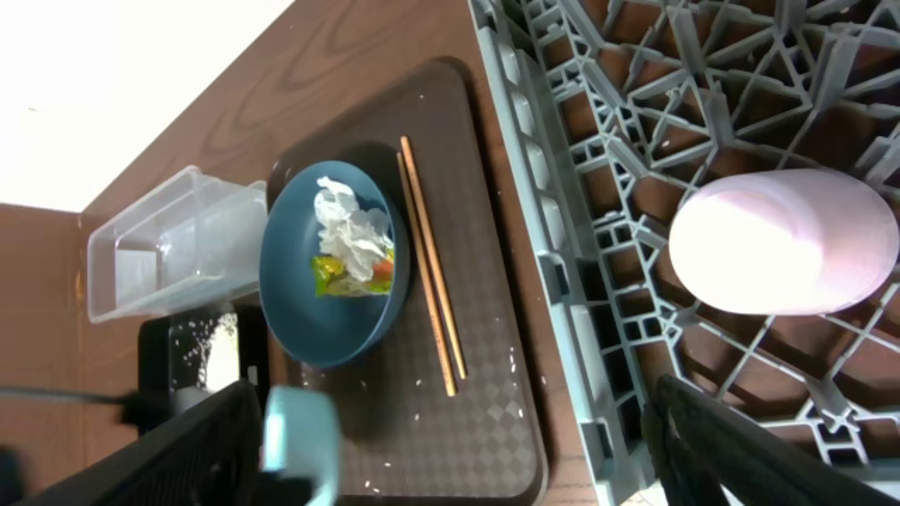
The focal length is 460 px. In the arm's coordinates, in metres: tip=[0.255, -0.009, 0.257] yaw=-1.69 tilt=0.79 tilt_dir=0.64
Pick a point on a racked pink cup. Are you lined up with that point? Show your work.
Racked pink cup: at (785, 242)
Spot straight below the gripper: (663, 339)
Offset right in the image ≈ 0.065 m
Offset up in the image ≈ 0.047 m
Image right, in the arm's axes = (cos(yaw), sin(yaw)) = (cos(-1.69), sin(-1.69)) = (-0.119, -0.993)
Image up, in the arm's axes = (-sin(yaw), cos(yaw)) = (0.993, -0.119)
Move = offset right × image right + offset up × image up = 0.065 × (-0.119, -0.993) + 0.047 × (0.993, -0.119) = (0.039, -0.070) m
Goal = tip + move = (0.255, -0.009) + (0.039, -0.070) = (0.294, -0.079) m
Distance to move = √(0.039² + (-0.070)²) = 0.080 m
Lined up (within 0.02 m)? 0.080 ≥ 0.02, so no
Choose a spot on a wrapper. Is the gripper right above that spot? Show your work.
Wrapper: at (352, 270)
Spot straight below the gripper: (663, 339)
Offset right in the image ≈ -0.260 m
Offset up in the image ≈ 0.053 m
Image right, in the arm's axes = (cos(yaw), sin(yaw)) = (cos(-1.69), sin(-1.69)) = (-0.119, -0.993)
Image up, in the arm's axes = (-sin(yaw), cos(yaw)) = (0.993, -0.119)
Move = offset right × image right + offset up × image up = -0.260 × (-0.119, -0.993) + 0.053 × (0.993, -0.119) = (0.084, 0.252) m
Goal = tip + move = (0.255, -0.009) + (0.084, 0.252) = (0.339, 0.243) m
Distance to move = √(0.084² + 0.252²) = 0.266 m
Lined up (within 0.02 m)? 0.266 ≥ 0.02, so no
